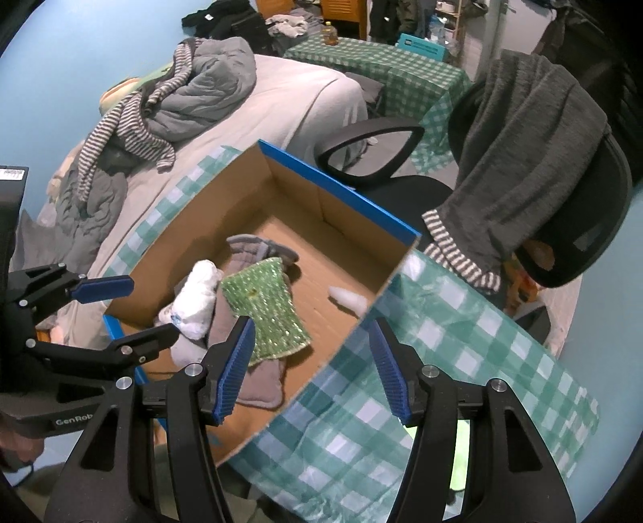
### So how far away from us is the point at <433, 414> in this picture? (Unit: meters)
0.056 meters

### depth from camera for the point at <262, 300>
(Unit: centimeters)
26.3 centimeters

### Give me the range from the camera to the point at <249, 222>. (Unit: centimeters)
36.4 centimeters

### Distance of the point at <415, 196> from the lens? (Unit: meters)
0.594 meters

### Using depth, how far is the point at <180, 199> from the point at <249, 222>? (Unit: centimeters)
16.9 centimeters

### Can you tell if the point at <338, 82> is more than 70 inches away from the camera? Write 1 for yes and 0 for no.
0

